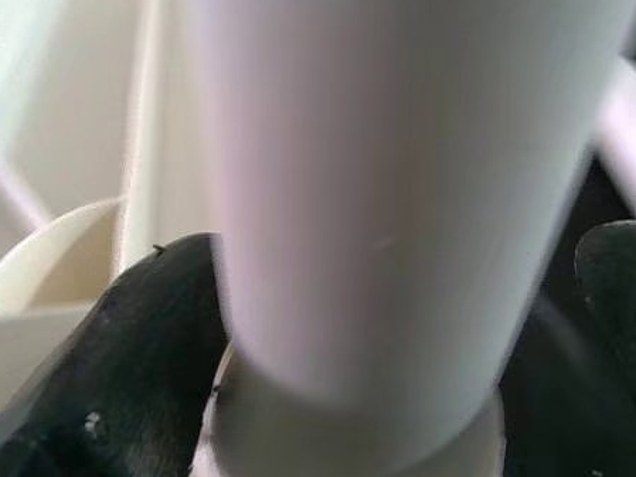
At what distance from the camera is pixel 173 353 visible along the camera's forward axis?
0.232 feet

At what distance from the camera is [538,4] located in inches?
2.00

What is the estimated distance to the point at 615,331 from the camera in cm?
8.2

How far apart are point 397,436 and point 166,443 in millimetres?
27

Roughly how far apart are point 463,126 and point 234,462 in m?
0.05

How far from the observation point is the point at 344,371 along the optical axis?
6.4cm

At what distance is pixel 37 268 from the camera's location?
167mm

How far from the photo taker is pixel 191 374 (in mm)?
74

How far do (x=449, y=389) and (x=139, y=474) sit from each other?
0.04 meters

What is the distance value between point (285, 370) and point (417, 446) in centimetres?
1.9

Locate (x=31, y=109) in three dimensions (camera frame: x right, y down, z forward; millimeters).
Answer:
(-112, -51, 231)

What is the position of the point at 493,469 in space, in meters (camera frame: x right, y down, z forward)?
(0.025, 0.033, 0.083)

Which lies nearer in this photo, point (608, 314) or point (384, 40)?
point (384, 40)

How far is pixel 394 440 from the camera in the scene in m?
0.07

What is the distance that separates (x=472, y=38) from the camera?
0.164 feet

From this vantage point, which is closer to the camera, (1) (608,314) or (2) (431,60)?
(2) (431,60)

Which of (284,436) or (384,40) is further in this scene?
(284,436)
